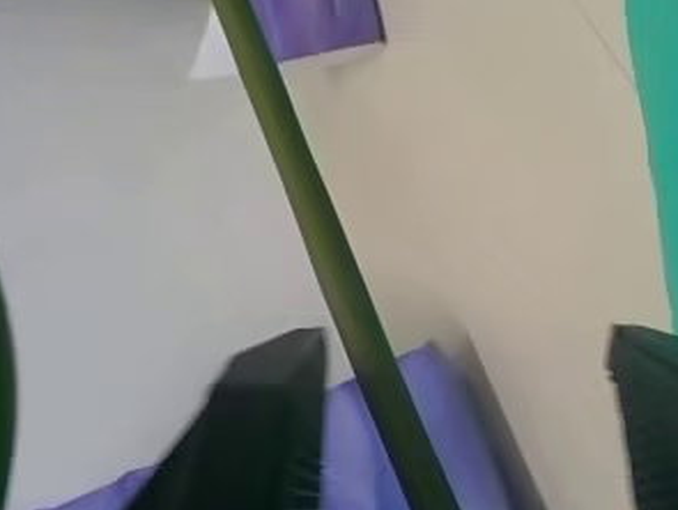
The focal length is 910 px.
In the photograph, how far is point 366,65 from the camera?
0.527 meters

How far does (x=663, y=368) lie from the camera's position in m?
0.085

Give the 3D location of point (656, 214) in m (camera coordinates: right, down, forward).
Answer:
(0.097, -0.012, 0.273)

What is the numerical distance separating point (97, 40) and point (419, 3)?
465mm

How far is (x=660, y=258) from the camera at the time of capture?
0.274 metres

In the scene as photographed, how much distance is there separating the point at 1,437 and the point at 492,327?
15.25 inches

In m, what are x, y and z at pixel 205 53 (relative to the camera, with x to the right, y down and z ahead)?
(-0.077, -0.117, 0.535)

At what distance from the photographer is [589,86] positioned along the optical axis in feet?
0.963

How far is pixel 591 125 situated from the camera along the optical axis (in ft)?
0.978

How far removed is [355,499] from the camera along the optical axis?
445 mm

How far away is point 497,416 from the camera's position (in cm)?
46.4

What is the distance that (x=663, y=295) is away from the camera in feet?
0.913

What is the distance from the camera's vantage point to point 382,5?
47.4cm

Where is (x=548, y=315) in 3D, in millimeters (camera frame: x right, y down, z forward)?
(88, 26, 375)
